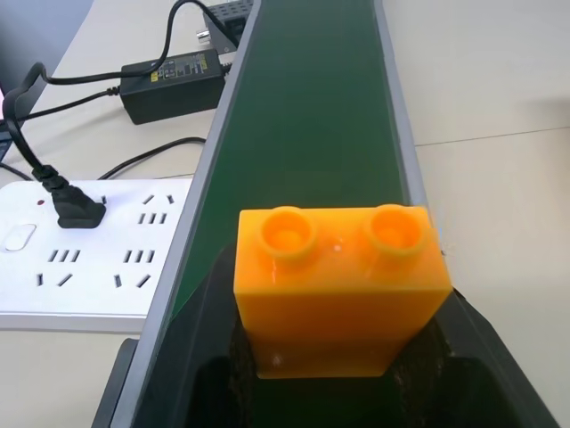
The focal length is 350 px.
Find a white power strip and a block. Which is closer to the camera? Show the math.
White power strip: pixel (80, 253), depth ~ 19.7 cm
Block: pixel (339, 284), depth ~ 5.9 cm
Comparison: 5.9 < 19.7
Closer to the camera: block
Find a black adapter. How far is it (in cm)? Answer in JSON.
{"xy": [174, 75], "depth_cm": 30.3}
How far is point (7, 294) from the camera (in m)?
0.185
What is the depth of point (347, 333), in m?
0.068
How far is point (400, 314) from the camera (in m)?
0.064
